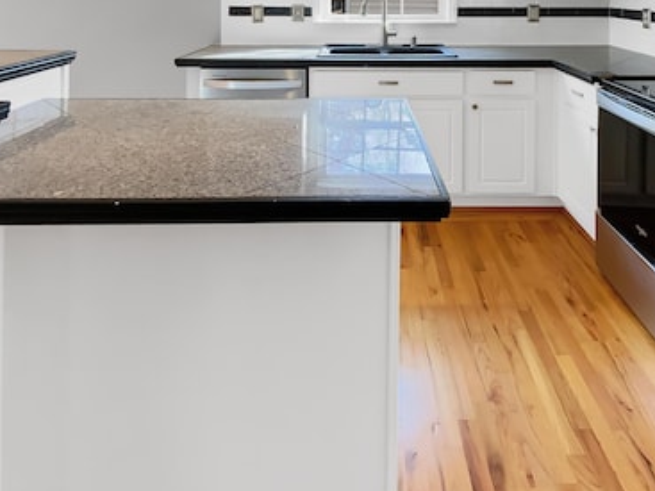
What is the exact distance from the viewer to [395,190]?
1.66 meters

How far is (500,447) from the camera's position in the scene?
2.51 m

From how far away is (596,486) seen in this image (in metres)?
2.29

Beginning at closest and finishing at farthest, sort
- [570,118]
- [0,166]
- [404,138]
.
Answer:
[0,166] → [404,138] → [570,118]

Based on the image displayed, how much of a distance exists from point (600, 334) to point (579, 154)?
136 cm

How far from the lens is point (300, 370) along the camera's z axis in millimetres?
1893

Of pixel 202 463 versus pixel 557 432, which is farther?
pixel 557 432

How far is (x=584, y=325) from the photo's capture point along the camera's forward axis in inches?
135

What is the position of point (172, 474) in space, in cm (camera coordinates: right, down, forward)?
(-31, 46, 194)

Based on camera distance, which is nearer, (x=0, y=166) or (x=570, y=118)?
(x=0, y=166)

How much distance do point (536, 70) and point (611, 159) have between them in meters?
1.31

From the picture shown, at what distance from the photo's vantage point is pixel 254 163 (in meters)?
1.88

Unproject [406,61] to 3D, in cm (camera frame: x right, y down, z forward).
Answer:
(41, -96, 482)

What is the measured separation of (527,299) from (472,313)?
308 millimetres

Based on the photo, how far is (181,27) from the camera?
5540mm

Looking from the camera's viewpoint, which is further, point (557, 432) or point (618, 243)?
point (618, 243)

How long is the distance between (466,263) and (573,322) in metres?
0.89

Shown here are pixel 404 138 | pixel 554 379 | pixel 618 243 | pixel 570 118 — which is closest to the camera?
pixel 404 138

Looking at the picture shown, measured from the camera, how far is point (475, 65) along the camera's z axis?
15.9 ft

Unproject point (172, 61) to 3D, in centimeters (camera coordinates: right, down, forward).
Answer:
(-93, -110, 559)

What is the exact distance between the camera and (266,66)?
15.7ft

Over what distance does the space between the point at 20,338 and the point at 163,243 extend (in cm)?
34

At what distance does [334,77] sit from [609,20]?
6.05ft
